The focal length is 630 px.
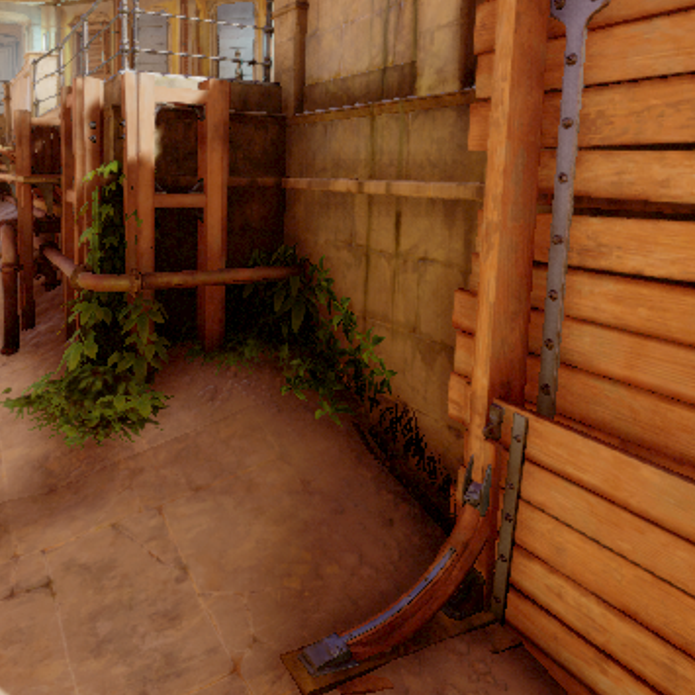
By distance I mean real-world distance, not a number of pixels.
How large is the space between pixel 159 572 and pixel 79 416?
1.85 meters

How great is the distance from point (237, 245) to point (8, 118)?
1113cm

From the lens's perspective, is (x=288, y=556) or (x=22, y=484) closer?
(x=288, y=556)

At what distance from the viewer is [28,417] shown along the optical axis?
5.53m

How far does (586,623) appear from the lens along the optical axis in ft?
12.6

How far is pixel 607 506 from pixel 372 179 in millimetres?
3064

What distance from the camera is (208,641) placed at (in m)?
3.89

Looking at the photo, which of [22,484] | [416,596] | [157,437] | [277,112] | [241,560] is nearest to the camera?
[416,596]

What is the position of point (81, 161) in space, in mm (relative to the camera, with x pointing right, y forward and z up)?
(-2592, 5574, 1801)

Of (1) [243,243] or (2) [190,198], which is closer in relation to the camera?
(2) [190,198]

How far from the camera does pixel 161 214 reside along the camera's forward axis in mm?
5937

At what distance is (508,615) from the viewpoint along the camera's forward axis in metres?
4.30

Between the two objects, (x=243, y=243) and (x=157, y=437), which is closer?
(x=157, y=437)

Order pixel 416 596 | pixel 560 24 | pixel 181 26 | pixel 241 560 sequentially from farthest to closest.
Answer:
pixel 181 26
pixel 241 560
pixel 416 596
pixel 560 24

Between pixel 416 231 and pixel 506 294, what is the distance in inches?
52.0

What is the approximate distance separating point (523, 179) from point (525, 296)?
0.72 m

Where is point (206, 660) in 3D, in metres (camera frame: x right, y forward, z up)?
(-0.82, 3.76, -1.70)

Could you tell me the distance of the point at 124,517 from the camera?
4.65 m

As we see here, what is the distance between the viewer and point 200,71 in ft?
57.1

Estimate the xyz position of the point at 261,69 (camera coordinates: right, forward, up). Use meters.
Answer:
(-2.50, 17.10, 8.14)

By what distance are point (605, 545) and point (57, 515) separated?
3.59 meters

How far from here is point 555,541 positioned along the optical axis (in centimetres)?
392

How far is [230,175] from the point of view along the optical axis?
625cm
